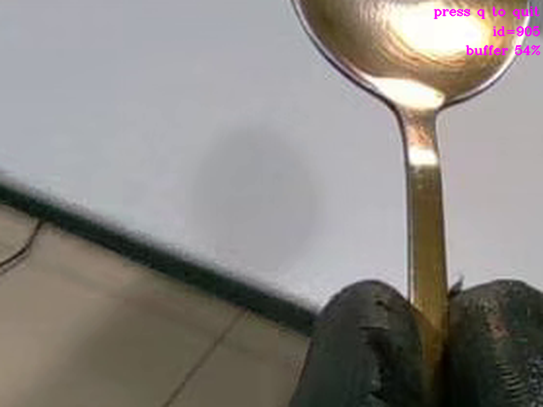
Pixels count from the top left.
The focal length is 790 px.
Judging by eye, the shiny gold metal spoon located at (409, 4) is 12.8 cm from the camera.
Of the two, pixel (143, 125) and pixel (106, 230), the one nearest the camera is pixel (106, 230).
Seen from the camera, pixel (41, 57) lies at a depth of 33.3 cm.
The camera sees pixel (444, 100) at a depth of 12.5 cm.
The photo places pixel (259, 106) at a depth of 30.4 cm.
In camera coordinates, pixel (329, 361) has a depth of 7.5 cm.
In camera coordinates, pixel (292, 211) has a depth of 25.4 cm.
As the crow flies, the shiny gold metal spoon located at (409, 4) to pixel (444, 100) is 1.6 cm.
